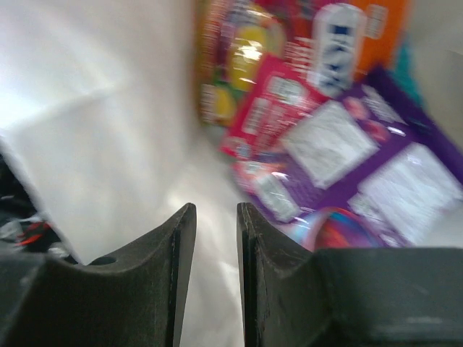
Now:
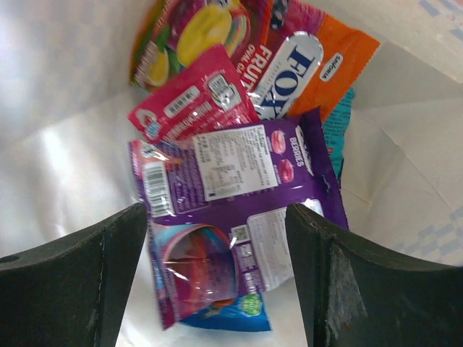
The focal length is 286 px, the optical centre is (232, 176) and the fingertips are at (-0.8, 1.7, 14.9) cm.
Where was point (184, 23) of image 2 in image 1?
[227, 53]
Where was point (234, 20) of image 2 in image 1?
[268, 29]
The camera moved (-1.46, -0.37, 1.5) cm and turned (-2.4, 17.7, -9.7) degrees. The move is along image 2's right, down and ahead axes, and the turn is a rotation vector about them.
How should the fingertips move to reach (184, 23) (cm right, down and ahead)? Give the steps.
In image 1: (227, 53)
Lens distortion: too large to triangulate
Depth by eye ≈ 21.9 cm
Right of the camera = (x - centre x) × depth / focal length = (184 - 232) × 21.9 / 286 = -3.7 cm
Down from the camera = (y - centre y) × depth / focal length = (23 - 176) × 21.9 / 286 = -11.7 cm
From the fingertips = (right, down, depth) - fingertips = (-3.7, -11.7, 21.9) - (-0.8, 1.7, 14.9) = (-2.9, -13.4, 7.0) cm
Would closing now pinch that exact spot? no
